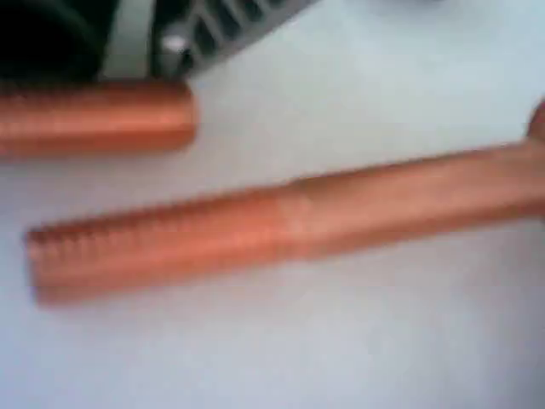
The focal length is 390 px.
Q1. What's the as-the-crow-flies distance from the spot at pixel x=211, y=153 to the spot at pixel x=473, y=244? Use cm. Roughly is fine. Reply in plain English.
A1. The direct distance between the spot at pixel x=211, y=153 and the spot at pixel x=473, y=244 works out to 10 cm.

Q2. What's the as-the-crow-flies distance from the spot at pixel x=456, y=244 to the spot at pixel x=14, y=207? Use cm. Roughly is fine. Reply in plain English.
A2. The direct distance between the spot at pixel x=456, y=244 and the spot at pixel x=14, y=207 works out to 16 cm.

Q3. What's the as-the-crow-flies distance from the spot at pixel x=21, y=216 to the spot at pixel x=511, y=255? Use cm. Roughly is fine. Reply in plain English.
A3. The direct distance between the spot at pixel x=21, y=216 and the spot at pixel x=511, y=255 works out to 17 cm.

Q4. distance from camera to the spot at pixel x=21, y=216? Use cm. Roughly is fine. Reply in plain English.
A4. The range from the camera to the spot at pixel x=21, y=216 is 14 cm.

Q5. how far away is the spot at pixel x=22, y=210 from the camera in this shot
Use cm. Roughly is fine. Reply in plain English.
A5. The spot at pixel x=22, y=210 lies at roughly 14 cm from the camera.

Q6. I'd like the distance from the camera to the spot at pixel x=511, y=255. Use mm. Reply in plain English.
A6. The camera is separated from the spot at pixel x=511, y=255 by 138 mm.

